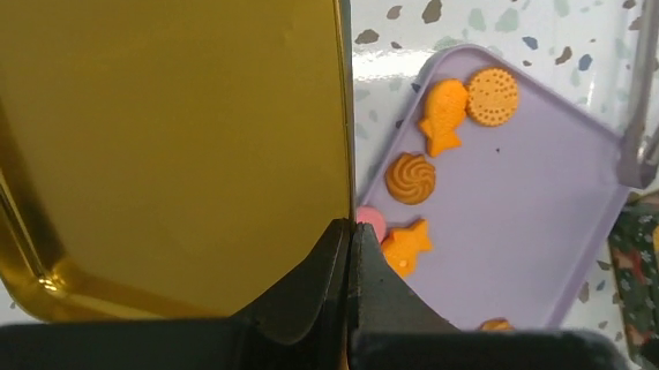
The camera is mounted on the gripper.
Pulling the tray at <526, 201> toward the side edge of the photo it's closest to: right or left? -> right
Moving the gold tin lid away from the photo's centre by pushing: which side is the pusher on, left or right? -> right
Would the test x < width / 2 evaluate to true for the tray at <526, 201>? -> no
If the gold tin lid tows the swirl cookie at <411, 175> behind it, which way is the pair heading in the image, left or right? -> left
